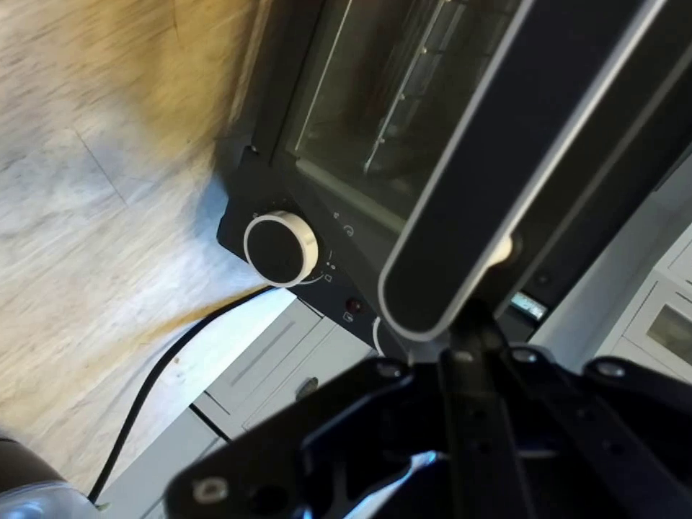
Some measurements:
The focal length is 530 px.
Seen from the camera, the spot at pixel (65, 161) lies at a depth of 23.5 centimeters.
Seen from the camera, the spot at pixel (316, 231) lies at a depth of 29.3 centimeters.
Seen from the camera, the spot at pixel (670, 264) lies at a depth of 179.3 centimeters.
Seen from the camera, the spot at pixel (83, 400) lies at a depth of 36.9 centimeters.
